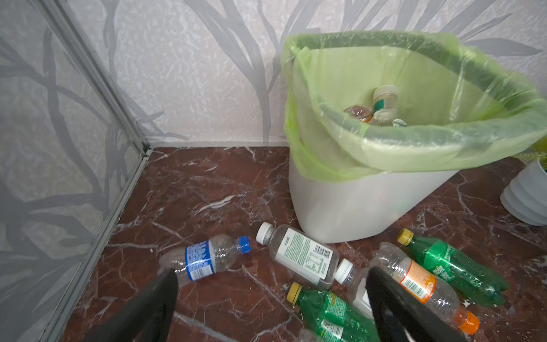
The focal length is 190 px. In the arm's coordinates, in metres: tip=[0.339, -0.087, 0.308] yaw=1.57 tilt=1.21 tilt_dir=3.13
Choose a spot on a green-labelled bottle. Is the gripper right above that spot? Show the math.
Green-labelled bottle: pixel (468, 276)
Where the gripper would land: (263, 335)
Gap right in the image ≈ 0.347 m
Gap up in the image ≈ 0.069 m
Image right, in the arm's axes = (cos(yaw), sin(yaw)) = (cos(1.57), sin(1.57)) = (0.001, 1.000)
Image up, in the arm's axes = (-sin(yaw), cos(yaw)) = (-1.000, 0.001)
Move = gap right × image right + gap up × image up = 0.347 × (0.001, 1.000) + 0.069 × (-1.000, 0.001) = (-0.069, 0.347) m
Target = tip + move = (0.339, -0.087) + (-0.069, 0.347) = (0.270, 0.260) m
Distance to move = √((-0.069)² + 0.347²) = 0.354 m
Lined up (within 0.02 m)? 0.354 ≥ 0.02, so no
